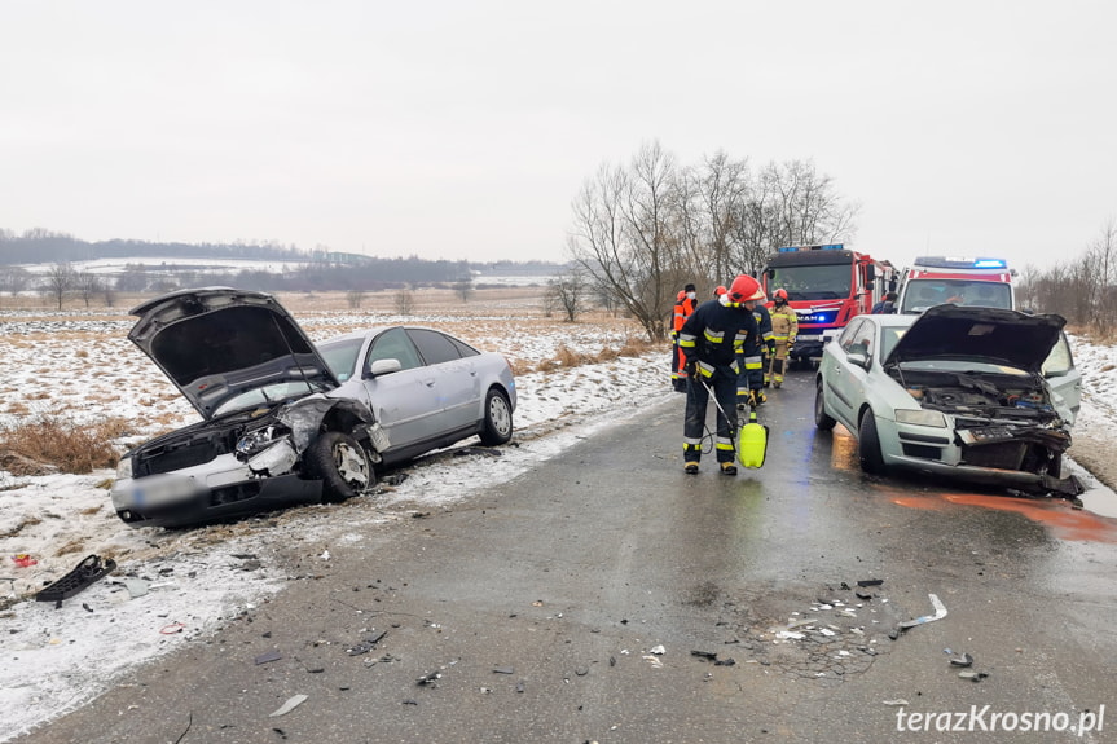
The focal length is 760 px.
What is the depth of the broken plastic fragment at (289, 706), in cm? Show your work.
Edges: (272, 717), (305, 694)
Physical span ≈ 16.2 cm
Apparent span = √((305 - 272)² + (717 - 694)²) = 40 px
Depth = focal length × physical span / apparent span = 760 × 16.2 / 40 = 307.8 cm
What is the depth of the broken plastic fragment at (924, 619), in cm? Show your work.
Edges: (935, 594), (902, 628)
Physical span ≈ 24.9 cm
Apparent span = √((935 - 902)² + (628 - 594)²) = 47 px
Depth = focal length × physical span / apparent span = 760 × 24.9 / 47 = 402.6 cm
